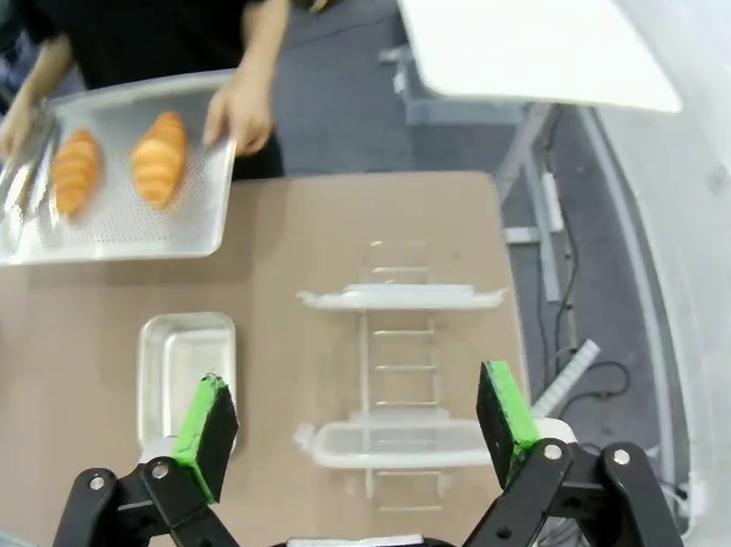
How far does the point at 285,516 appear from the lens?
1.543 feet

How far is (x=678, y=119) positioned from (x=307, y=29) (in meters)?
2.000

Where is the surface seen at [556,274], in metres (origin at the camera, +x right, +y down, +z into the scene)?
(0.731, 0.000, 1.561)

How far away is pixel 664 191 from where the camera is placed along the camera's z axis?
52.69 inches

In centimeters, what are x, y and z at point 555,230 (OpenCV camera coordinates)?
(75.9, -17.3, 162.8)

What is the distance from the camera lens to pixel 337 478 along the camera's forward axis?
0.492 meters

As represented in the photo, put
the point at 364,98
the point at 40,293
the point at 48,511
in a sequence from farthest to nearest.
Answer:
the point at 364,98 > the point at 40,293 > the point at 48,511

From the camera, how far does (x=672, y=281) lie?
1.332 meters

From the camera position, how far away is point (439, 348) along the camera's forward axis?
0.560 m

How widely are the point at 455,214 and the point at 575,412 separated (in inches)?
42.97

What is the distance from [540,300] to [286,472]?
1274 mm

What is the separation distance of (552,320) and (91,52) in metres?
1.564

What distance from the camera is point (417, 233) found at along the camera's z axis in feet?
2.061

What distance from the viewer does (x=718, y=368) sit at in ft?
3.503

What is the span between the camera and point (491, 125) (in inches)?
74.16

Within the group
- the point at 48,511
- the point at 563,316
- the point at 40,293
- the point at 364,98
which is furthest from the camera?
the point at 364,98

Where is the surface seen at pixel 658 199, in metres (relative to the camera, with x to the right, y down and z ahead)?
(1.114, -0.286, 1.383)

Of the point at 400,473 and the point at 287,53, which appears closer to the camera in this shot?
the point at 400,473

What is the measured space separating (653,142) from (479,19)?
987mm

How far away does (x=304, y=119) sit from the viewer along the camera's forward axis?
75.77 inches

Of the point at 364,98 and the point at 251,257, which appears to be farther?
the point at 364,98

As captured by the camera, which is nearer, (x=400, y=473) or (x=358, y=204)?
(x=400, y=473)

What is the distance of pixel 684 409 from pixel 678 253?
1.879 ft
